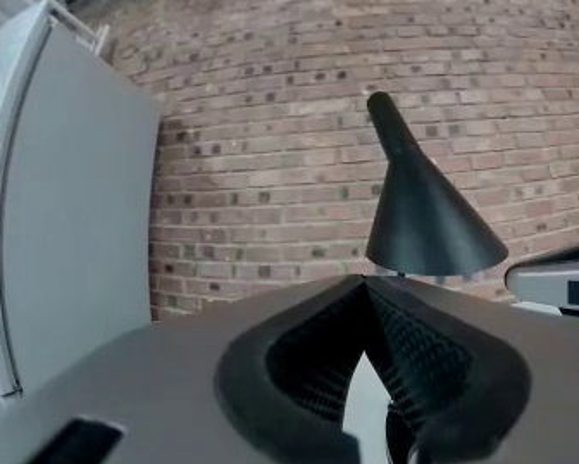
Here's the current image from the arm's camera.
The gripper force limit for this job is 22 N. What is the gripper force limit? 22 N
How long would a straight line from the point at <209, 40> to the lamp at <426, 216> be? Roughly is fine. Tell me briefly. Around 114 cm.
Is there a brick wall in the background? Yes, there is a brick wall in the background.
How distant is the point at <359, 245> from the point at <352, 37>? Roughly is fine. Tell me briefly. Just about 75 cm.
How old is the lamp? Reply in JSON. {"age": null, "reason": "can't tell from the photo"}
Range to the lamp at <426, 216>? Roughly is fine. Tell me briefly. Around 22 cm.
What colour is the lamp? The lamp is a dark, nearly black colour.
